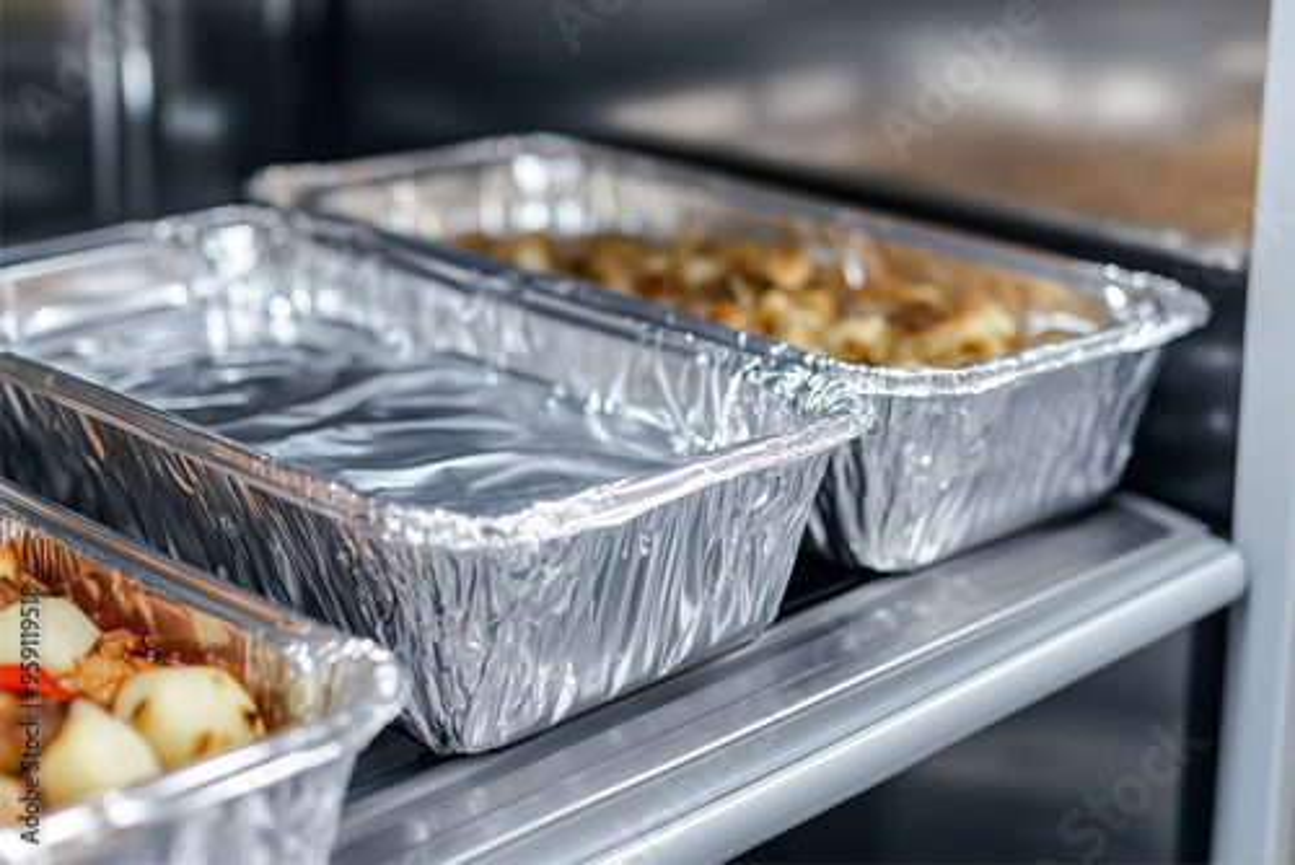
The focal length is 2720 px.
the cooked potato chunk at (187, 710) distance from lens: 55 cm
